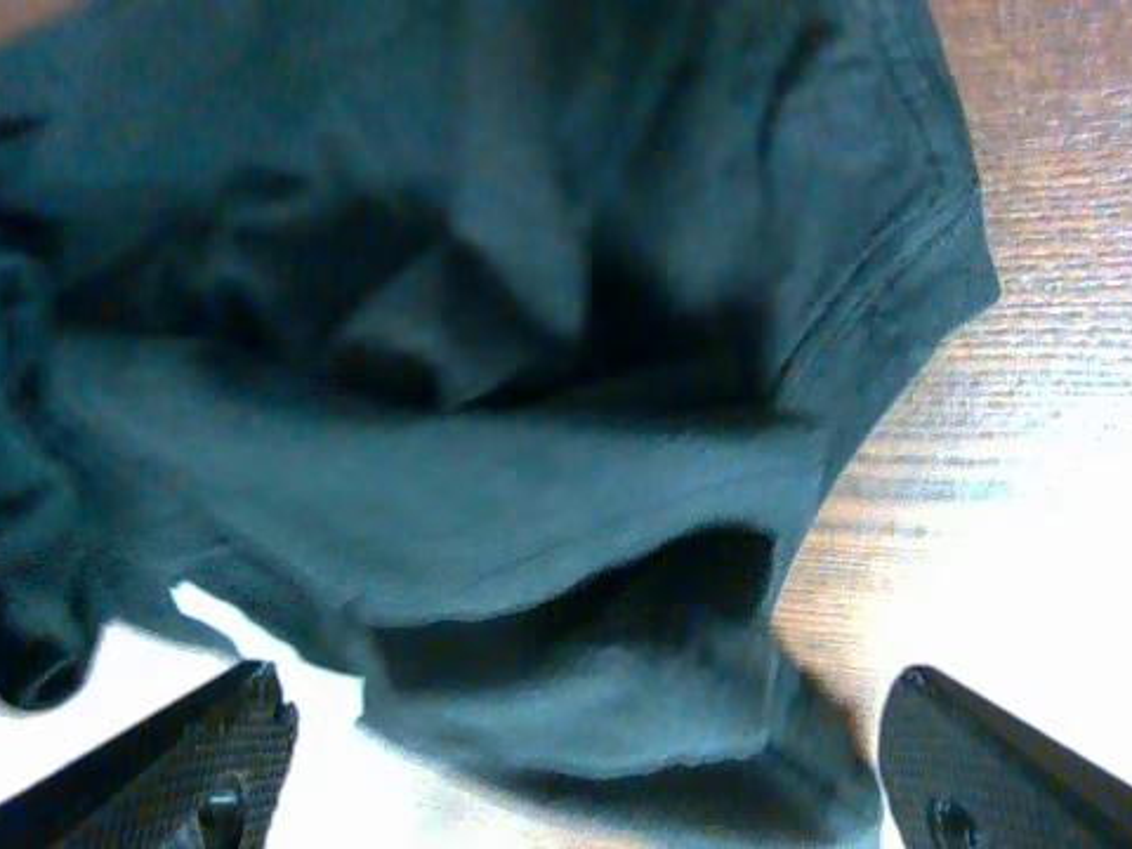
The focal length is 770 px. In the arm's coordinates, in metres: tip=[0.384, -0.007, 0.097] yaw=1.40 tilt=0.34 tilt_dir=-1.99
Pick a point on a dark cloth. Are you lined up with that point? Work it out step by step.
Dark cloth: pixel (395, 317)
Where the gripper would land: (693, 493)
Gap right in the image ~ -0.064 m
Gap up in the image ~ 0.032 m
Image right, in the arm's axes = (cos(yaw), sin(yaw)) = (cos(1.40), sin(1.40)) = (0.170, 0.985)
Image up, in the arm's axes = (-sin(yaw), cos(yaw)) = (-0.985, 0.170)
Move = gap right * image right + gap up * image up = -0.064 * (0.170, 0.985) + 0.032 * (-0.985, 0.170) = (-0.042, -0.058) m
New position = tip + move = (0.384, -0.007) + (-0.042, -0.058) = (0.342, -0.065) m
Distance to move = sqrt((-0.042)**2 + (-0.058)**2) = 0.072 m
Lined up (within 0.02 m)? 0.072 >= 0.02, so no
